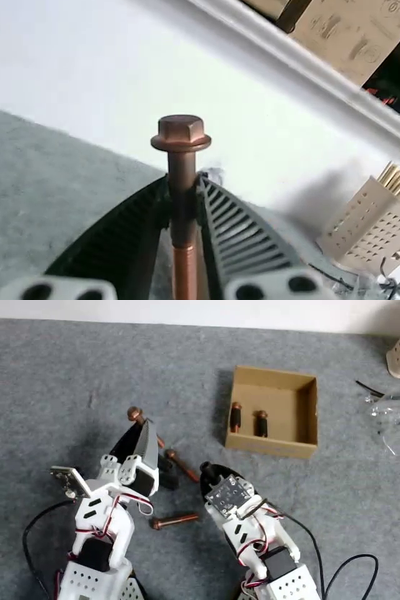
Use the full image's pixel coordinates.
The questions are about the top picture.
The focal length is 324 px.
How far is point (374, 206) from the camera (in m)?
0.542
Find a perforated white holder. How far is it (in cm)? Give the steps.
Location: (375, 228)
Endpoints: (347, 268), (399, 198)
Span in the image = sqrt((399 - 347)^2 + (268 - 198)^2) = 87 px
Real span: about 15.0 cm
Distance from the camera = focal length * real span / span in the image = 324 * 15.0 / 87 = 55.9 cm
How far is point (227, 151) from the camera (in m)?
0.536
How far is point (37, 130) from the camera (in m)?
0.420
